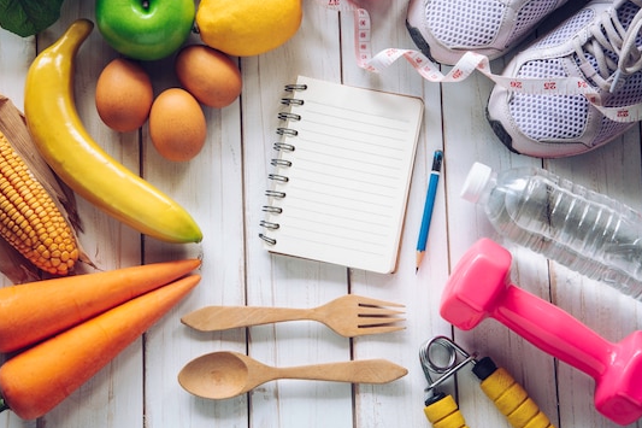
For the spiral notebook, the width is 11.3 centimeters.
A string stretched from the wooden spoon @ (257,373) to the orange carrot @ (66,303) would measure 16.0 centimeters.
The banana is roughly 3.8 centimeters across.
Going straight from the spiral notebook @ (342,175) to the pink dumbbell @ (557,333) covers 21.4 centimeters.
The actual length of the wooden fork is close to 17.8 centimeters.
